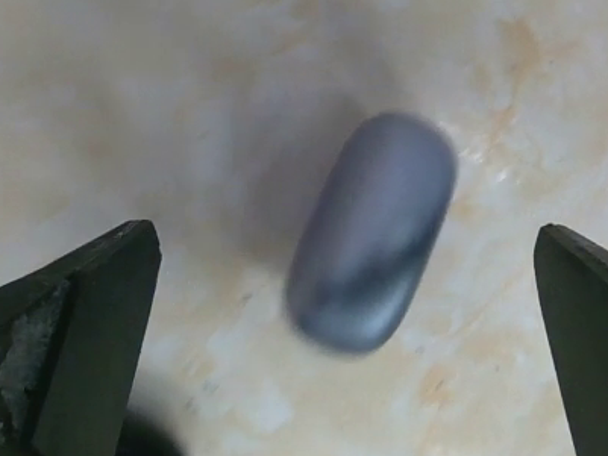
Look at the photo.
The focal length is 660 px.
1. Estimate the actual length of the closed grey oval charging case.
6.2 centimetres
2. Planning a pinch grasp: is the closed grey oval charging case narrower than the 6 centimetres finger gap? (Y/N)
Y
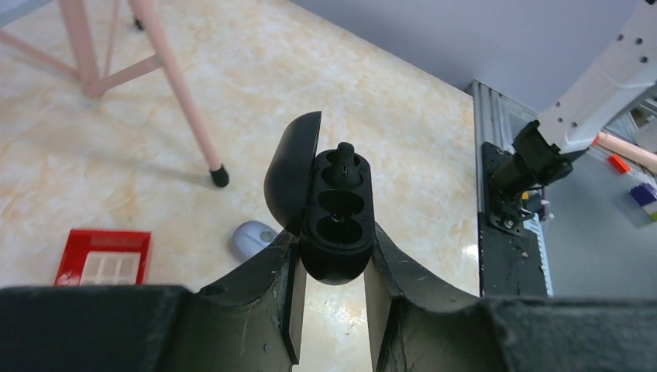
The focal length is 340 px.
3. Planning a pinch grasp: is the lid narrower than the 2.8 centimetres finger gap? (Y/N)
Y
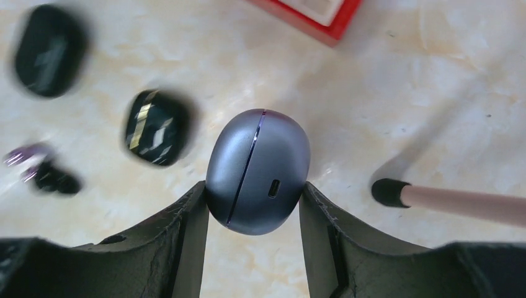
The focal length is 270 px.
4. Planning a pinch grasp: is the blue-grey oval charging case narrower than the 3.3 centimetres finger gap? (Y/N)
N
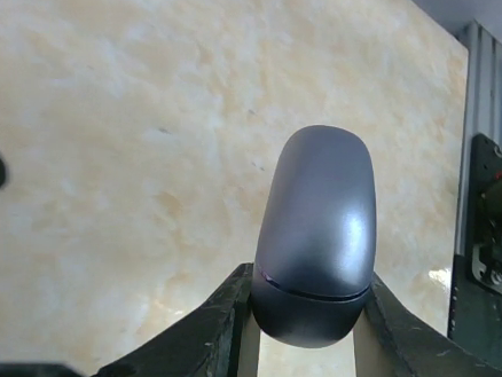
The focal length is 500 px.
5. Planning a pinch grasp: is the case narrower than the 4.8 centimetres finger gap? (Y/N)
Y
